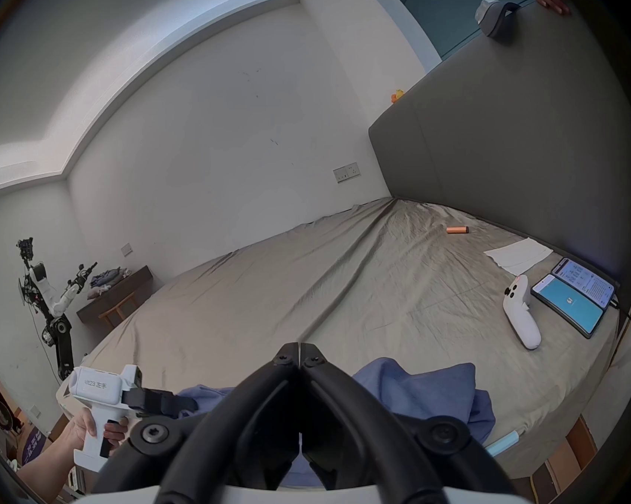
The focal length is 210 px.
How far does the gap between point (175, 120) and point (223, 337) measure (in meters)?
1.712

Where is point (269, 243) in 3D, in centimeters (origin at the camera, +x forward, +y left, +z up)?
(137.9, 30.7, 5.9)

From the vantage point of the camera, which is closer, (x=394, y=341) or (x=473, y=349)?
(x=473, y=349)

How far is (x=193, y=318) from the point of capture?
2.230ft

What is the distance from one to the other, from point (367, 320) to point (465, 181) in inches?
21.63

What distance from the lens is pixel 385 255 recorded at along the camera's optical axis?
61.2 centimetres

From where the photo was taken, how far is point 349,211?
4.495 feet

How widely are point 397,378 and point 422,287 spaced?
250 millimetres

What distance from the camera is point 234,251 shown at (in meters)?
1.582

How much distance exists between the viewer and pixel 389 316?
37.6 centimetres

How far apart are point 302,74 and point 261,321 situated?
159.9 centimetres

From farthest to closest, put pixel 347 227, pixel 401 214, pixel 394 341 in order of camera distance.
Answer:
1. pixel 347 227
2. pixel 401 214
3. pixel 394 341

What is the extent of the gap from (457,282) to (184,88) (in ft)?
6.750

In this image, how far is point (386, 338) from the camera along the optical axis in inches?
12.95

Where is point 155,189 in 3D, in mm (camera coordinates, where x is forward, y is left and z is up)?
(1392, 1339, 543)

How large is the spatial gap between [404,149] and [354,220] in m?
0.458

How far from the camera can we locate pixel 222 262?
138.1 cm

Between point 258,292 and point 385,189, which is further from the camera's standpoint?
point 385,189

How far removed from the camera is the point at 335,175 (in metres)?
1.417

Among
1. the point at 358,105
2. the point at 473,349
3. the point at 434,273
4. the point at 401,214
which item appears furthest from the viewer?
the point at 358,105

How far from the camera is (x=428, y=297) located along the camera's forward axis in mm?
376

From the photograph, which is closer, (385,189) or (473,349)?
(473,349)

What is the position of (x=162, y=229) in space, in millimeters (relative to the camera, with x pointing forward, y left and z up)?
(1510, 1326, 208)
